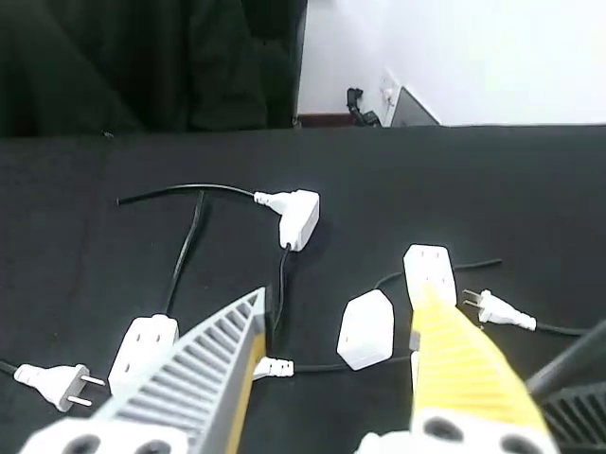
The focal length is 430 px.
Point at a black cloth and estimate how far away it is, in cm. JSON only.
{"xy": [512, 194], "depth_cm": 42.0}
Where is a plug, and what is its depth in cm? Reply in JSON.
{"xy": [297, 207], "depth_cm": 33.9}
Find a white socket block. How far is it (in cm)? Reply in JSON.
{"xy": [365, 345], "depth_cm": 25.7}
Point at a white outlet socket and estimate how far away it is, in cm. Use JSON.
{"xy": [390, 87], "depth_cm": 112.5}
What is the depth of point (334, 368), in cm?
27.2
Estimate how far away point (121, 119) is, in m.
0.513
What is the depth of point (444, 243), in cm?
36.3
